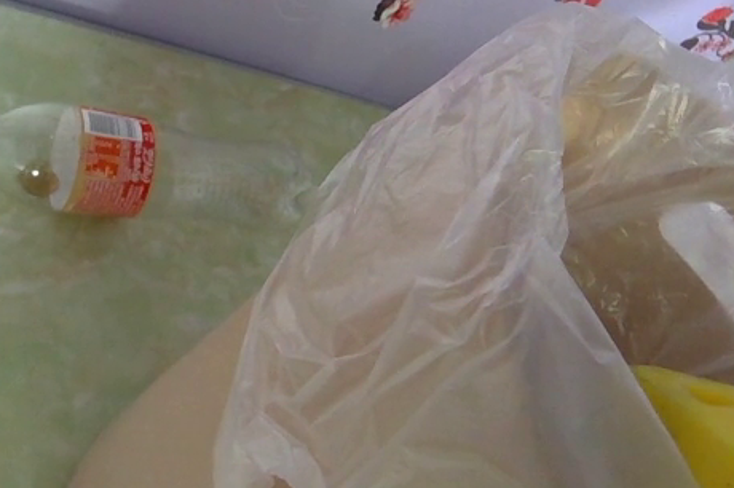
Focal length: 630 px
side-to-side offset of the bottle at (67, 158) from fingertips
Left 0.124 m.
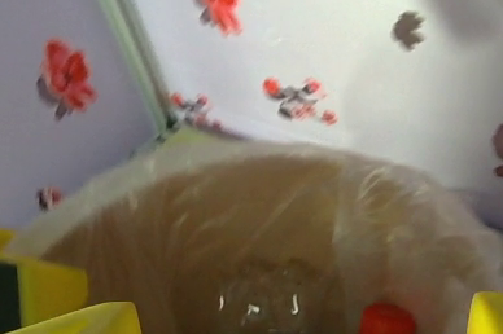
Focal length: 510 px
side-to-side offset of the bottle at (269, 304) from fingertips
Left 0.017 m.
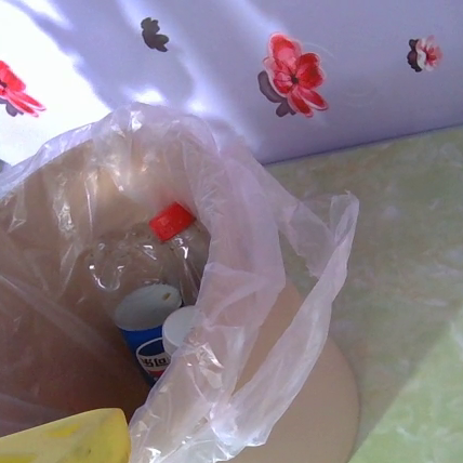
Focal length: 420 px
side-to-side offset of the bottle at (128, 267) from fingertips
Left 0.123 m.
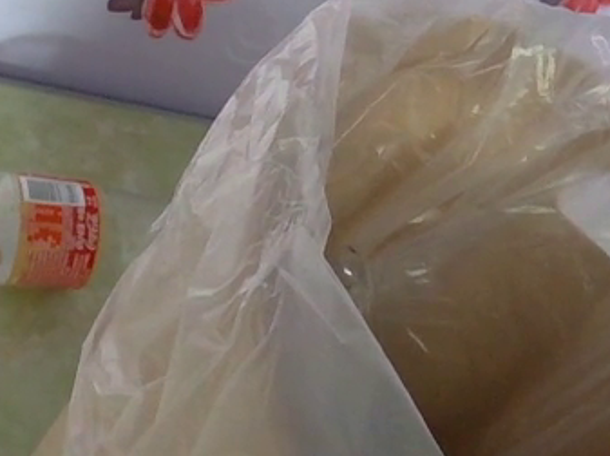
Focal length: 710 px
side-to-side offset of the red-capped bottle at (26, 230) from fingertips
Left 0.105 m.
